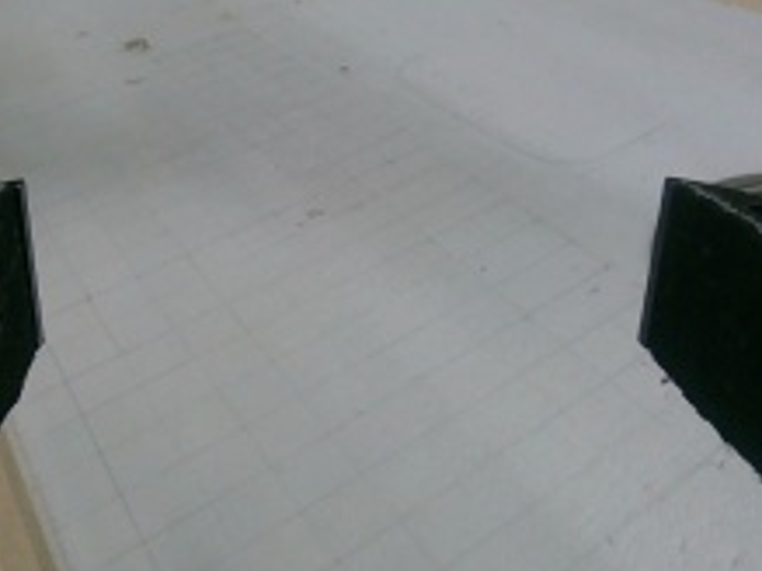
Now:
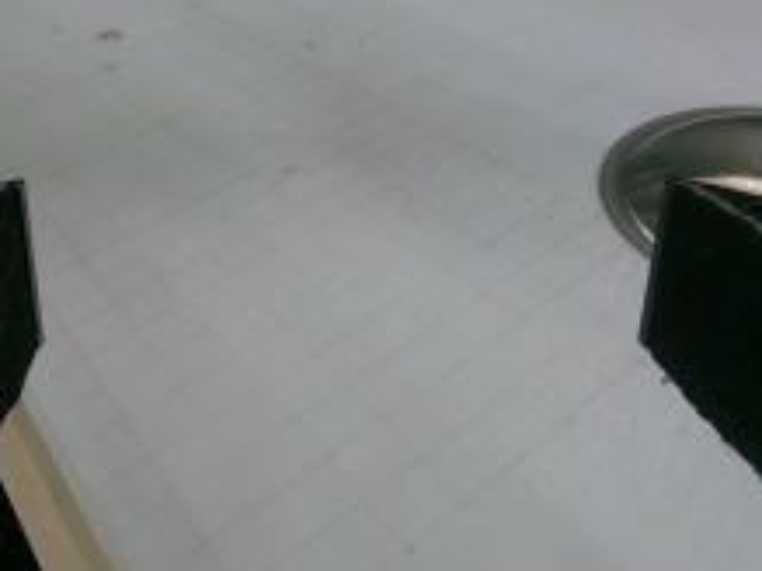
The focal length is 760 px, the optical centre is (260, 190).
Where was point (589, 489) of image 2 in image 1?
out of view
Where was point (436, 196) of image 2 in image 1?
[472, 255]
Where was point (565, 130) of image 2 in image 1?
[616, 187]
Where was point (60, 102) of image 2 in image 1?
[81, 117]
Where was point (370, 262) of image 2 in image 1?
[397, 328]
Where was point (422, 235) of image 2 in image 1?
[455, 299]
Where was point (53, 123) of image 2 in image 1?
[72, 140]
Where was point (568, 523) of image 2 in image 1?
out of view
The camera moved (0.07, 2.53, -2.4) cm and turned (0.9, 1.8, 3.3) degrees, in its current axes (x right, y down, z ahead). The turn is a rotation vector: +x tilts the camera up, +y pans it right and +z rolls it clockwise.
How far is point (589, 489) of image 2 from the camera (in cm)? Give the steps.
Match in image 1: out of view, so can't triangulate
Estimated depth ≈ 23.1 cm
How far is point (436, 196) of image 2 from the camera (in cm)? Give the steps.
Match in image 1: (472, 255)
Lens distortion: small
Without the rotation = (472, 255) rotated by (-0.9, -1.8, -3.3) degrees = (450, 255)
Disparity in y = 255 - 196 = 59 px
Pixels from centre = 255 - 190 = 65 px
Depth = (focal length * move down - pixels from centre * move ahead) / disparity = (760 * 2.53 - 65 * (-2.4)) / 59 = (1922.8 - (-156)) / 59 = 2078.8 / 59 = 35.2 cm
